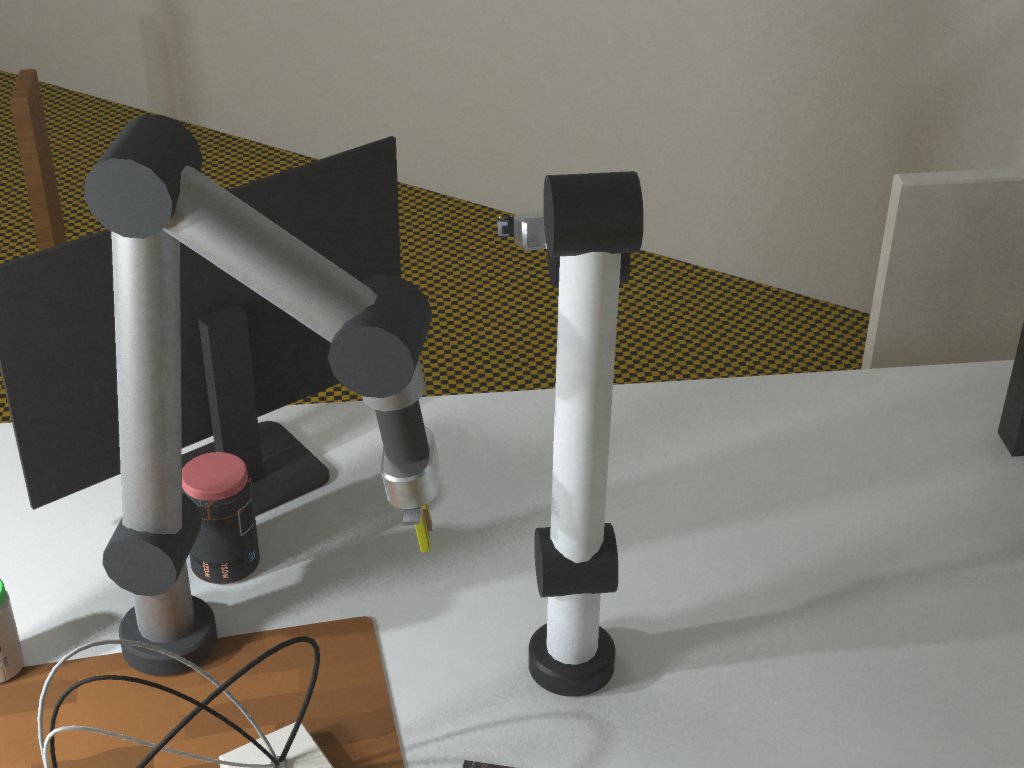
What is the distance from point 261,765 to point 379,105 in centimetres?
260.3

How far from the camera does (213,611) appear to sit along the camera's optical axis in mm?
1967

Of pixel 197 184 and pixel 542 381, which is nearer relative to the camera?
pixel 197 184

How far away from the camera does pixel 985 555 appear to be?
2.063 metres

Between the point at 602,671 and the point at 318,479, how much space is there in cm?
52.8

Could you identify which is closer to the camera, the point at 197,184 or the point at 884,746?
the point at 197,184

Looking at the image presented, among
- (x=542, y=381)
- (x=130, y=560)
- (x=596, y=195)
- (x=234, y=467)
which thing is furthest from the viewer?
(x=542, y=381)

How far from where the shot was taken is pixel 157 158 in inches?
58.72

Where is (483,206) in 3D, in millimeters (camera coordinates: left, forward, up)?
(73, 4048, 454)

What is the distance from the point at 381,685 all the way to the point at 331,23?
8.173ft

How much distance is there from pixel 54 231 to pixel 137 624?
164.3 centimetres

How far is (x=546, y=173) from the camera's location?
12.803 ft

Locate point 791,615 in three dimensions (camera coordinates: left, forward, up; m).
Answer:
(-0.348, 1.969, -0.288)

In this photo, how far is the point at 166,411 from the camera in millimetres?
1677

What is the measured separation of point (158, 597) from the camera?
1827mm

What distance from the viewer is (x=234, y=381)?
2.049m

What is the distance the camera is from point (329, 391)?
3.390m

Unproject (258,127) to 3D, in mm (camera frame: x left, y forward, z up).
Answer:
(688, 4298, 697)

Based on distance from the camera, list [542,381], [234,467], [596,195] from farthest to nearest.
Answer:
1. [542,381]
2. [234,467]
3. [596,195]

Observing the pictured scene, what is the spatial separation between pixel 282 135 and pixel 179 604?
2603mm

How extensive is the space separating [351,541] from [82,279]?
49.0 centimetres

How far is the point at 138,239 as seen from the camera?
1540mm

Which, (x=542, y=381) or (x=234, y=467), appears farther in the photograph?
(x=542, y=381)
